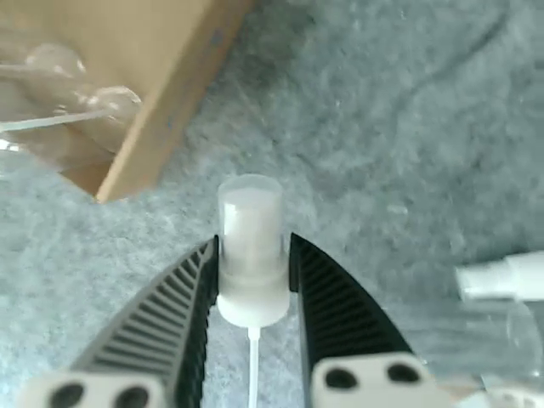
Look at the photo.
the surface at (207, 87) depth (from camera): 22.3 centimeters
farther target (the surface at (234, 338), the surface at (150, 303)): the surface at (234, 338)
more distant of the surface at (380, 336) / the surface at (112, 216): the surface at (112, 216)
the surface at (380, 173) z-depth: 21.6 centimeters
